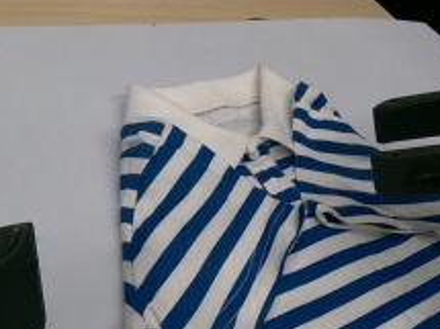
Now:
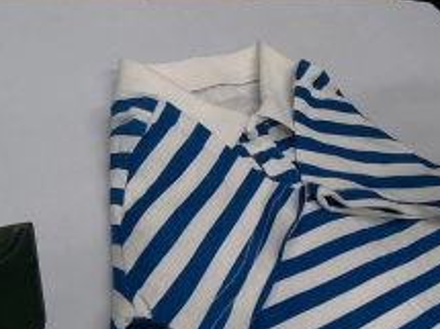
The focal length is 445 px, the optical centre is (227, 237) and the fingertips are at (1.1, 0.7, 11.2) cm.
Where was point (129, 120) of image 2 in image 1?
[138, 143]
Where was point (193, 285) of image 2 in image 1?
[199, 298]
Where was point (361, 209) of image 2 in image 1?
[358, 225]
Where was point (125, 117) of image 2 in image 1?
[134, 140]
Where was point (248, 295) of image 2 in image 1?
[251, 307]
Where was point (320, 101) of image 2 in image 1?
[318, 121]
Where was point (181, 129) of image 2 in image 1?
[186, 151]
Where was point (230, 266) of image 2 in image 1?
[234, 280]
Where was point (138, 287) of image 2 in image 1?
[148, 300]
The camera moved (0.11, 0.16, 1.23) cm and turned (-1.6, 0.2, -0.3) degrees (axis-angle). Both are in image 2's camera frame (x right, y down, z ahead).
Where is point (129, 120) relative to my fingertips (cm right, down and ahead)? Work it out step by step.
Same point in image 1: (138, 143)
Lens distortion: small
With the camera's turn undone = (138, 143) rotated by (1.6, -0.2, 0.3) degrees = (136, 129)
Parallax in y = 129 - 120 = 9 px, too small to triangulate
Depth by eye ~ 21.8 cm
Right of the camera = (x - centre x) * depth / focal length = (129 - 227) * 21.8 / 445 = -4.8 cm
Down from the camera = (y - centre y) * depth / focal length = (120 - 237) * 21.8 / 445 = -5.7 cm
From the fingertips = (right, down, depth) - fingertips = (-4.8, -5.7, 21.8) - (1.1, 0.7, 11.2) = (-5.9, -6.4, 10.6) cm
Would closing now pinch that exact spot? no
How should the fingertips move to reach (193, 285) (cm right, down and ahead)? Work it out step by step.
Same point in image 1: (199, 298)
Lens distortion: small
With the camera's turn undone = (199, 298) rotated by (1.6, -0.2, 0.3) degrees = (197, 285)
Parallax in x = 197 - 193 = 4 px, too small to triangulate
Depth by eye ~ 18.6 cm
Right of the camera = (x - centre x) * depth / focal length = (193 - 227) * 18.6 / 445 = -1.4 cm
Down from the camera = (y - centre y) * depth / focal length = (285 - 237) * 18.6 / 445 = 2.0 cm
From the fingertips = (right, down, depth) - fingertips = (-1.4, 2.0, 18.6) - (1.1, 0.7, 11.2) = (-2.5, 1.3, 7.4) cm
Would closing now pinch that exact spot? no
